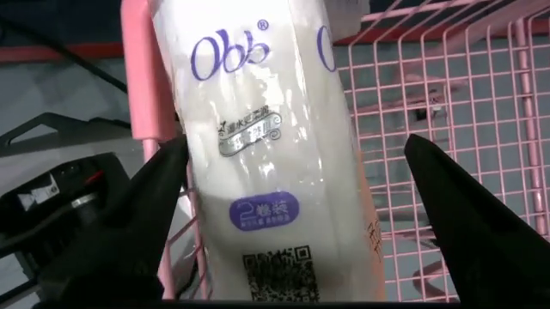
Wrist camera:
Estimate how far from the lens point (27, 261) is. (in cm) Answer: 59.7 centimeters
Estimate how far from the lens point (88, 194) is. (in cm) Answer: 63.8 centimeters
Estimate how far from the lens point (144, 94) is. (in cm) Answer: 12.8 centimeters
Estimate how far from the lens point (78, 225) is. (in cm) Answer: 62.5 centimeters
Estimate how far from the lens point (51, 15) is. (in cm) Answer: 73.7 centimeters
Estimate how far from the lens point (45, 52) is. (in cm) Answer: 77.3 centimeters
